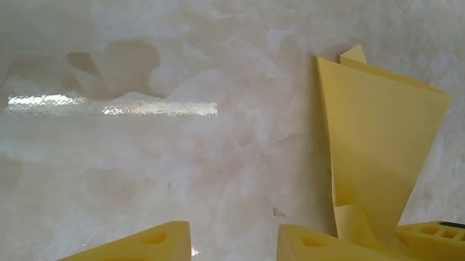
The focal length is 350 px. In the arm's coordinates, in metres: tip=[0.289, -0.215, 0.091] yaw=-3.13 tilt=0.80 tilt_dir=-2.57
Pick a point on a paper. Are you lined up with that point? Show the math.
Paper: at (371, 138)
Spot straight below the gripper: (118, 180)
Offset right in the picture ≈ 0.148 m
Offset up in the picture ≈ 0.009 m
Picture right, in the arm's axes = (cos(yaw), sin(yaw)) = (cos(-3.13), sin(-3.13)) = (-1.000, -0.012)
Picture up, in the arm's axes = (-sin(yaw), cos(yaw)) = (0.012, -1.000)
Move = offset right × picture right + offset up × picture up = 0.148 × (-1.000, -0.012) + 0.009 × (0.012, -1.000) = (-0.148, -0.011) m
Target = tip + move = (0.289, -0.215) + (-0.148, -0.011) = (0.141, -0.226) m
Length of the move = √((-0.148)² + (-0.011)²) = 0.148 m
Lined up (within 0.02 m)? 0.148 ≥ 0.02, so no
